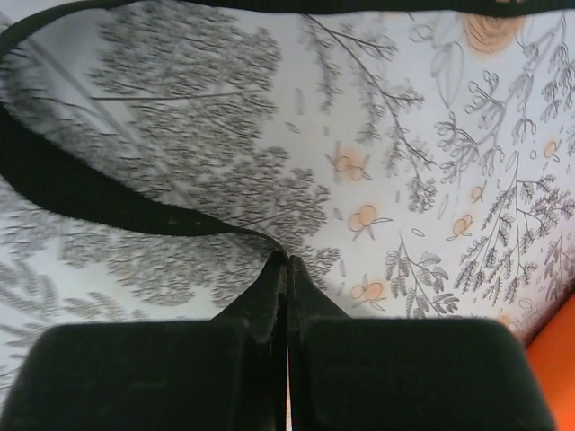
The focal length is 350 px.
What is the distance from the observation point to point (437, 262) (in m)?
0.199

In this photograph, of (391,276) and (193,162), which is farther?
(391,276)

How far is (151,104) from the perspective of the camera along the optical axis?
110 mm

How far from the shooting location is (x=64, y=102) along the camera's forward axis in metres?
0.101

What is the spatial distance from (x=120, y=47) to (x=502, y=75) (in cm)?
16.1

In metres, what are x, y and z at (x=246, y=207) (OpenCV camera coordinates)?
(-0.015, -0.003, 0.138)

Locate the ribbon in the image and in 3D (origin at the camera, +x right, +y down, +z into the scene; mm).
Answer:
(90, 194), at (-63, -7, 114)

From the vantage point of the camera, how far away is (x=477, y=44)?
14.9 cm

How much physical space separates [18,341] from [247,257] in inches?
3.44

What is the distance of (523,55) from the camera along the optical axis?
161mm

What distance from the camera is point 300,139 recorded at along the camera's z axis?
135mm

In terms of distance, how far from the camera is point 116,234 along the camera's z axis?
12.2cm

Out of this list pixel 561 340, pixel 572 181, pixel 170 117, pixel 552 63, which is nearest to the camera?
pixel 170 117

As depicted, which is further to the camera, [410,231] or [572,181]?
[572,181]

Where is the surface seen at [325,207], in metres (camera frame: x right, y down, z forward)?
(0.018, -0.004, 0.153)

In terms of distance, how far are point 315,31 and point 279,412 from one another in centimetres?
11.7

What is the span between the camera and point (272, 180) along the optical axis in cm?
13.8

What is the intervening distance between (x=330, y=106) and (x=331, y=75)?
11mm
